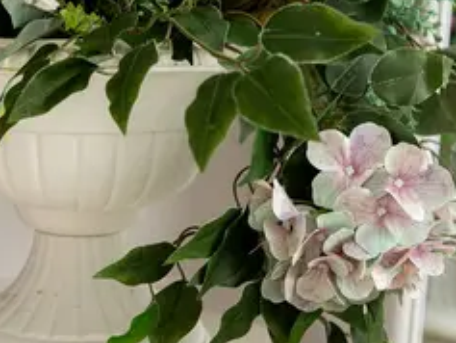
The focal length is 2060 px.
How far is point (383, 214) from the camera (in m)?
1.51
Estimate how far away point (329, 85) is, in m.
1.59
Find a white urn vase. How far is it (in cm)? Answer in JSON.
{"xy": [66, 222], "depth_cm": 169.9}
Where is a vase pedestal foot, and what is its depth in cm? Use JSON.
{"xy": [66, 326], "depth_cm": 168.7}
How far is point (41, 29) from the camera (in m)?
1.55
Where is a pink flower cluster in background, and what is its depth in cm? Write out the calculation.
Location: (358, 222)
Edges: (270, 263), (453, 182)
Size in pixels = √((453 - 270)² + (263 - 182)²) = 200 px
Physical size ≈ 14.7 cm
Distance from the camera = focal length · physical size / size in pixels = 2060 · 14.7 / 200 = 151.4 cm
